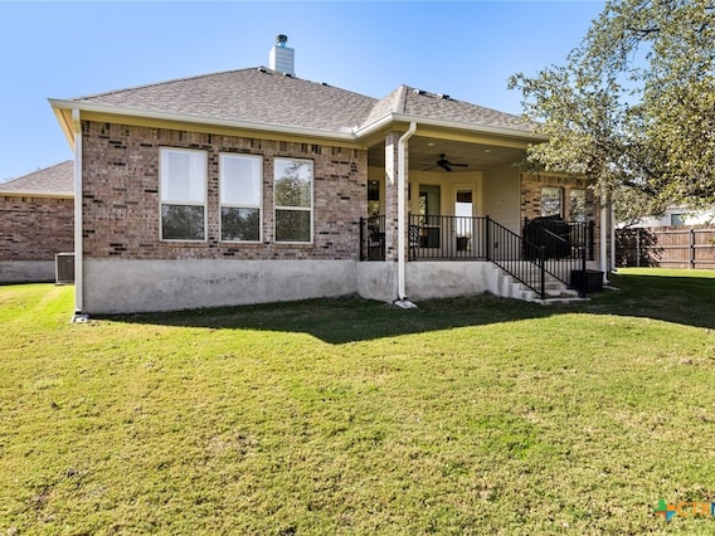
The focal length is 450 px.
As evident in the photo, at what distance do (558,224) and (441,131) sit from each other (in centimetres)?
463

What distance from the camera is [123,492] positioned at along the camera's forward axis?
111 inches

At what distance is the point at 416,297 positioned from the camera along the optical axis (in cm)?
880

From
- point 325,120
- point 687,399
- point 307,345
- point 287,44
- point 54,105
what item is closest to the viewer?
point 687,399

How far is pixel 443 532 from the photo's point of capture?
2.51m

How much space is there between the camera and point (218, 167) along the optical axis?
29.2 feet

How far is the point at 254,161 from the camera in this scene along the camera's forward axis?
9185 millimetres

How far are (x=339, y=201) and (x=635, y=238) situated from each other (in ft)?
54.1

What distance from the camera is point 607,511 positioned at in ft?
8.73

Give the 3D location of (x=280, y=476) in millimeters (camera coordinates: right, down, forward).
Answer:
(-510, 1374, 2988)

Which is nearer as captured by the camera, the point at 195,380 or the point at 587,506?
the point at 587,506

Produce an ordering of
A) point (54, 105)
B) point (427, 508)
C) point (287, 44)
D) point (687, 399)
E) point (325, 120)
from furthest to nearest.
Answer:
point (287, 44), point (325, 120), point (54, 105), point (687, 399), point (427, 508)

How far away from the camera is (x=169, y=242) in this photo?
28.1 ft

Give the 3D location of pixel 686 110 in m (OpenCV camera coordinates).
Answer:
(4.63, -2.22, 6.36)

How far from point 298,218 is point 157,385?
560cm

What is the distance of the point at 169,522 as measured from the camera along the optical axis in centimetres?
258

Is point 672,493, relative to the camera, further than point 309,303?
No

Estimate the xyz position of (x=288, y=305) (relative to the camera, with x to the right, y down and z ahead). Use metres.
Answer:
(-1.33, 0.72, 8.78)

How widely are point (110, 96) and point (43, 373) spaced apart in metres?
5.66

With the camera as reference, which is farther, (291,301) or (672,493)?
(291,301)

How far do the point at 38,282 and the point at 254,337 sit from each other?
470 inches

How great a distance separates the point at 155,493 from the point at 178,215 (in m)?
6.70

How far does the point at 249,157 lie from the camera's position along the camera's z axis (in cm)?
914
